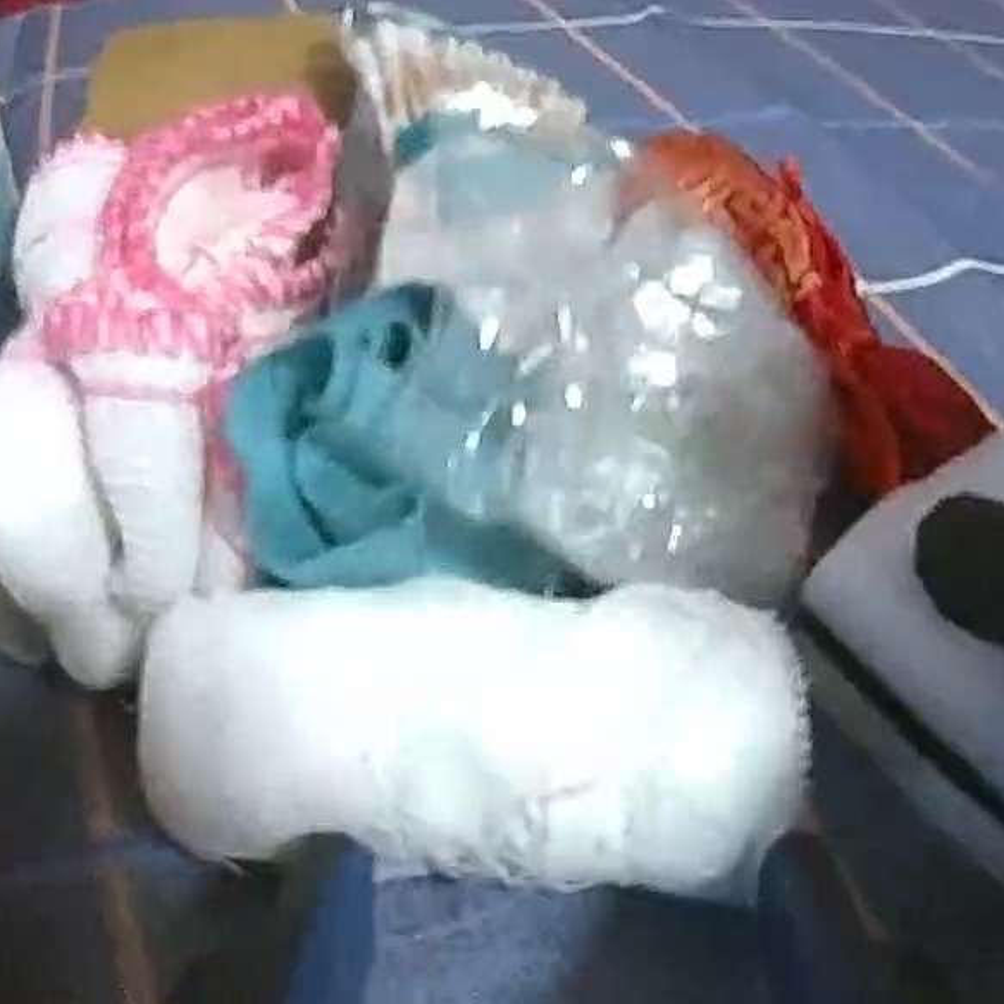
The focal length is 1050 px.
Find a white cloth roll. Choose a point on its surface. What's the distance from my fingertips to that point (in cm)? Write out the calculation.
Where the fingertips would meet: pixel (560, 871), depth ≈ 13.1 cm
White cloth roll: pixel (474, 739), depth ≈ 11.4 cm
Ahead = object depth − fingertip depth = 11.4 − 13.1 = -1.7 cm
Right of the fingertips ≈ -0.9 cm
Down from the fingertips ≈ -1.9 cm
Total distance = √(ahead² + right² + down²) = √((-1.7)² + (-0.9)² + (-1.9)²) = 2.7 cm
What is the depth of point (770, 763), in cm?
11.7
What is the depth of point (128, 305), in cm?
13.0
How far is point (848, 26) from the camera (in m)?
0.38
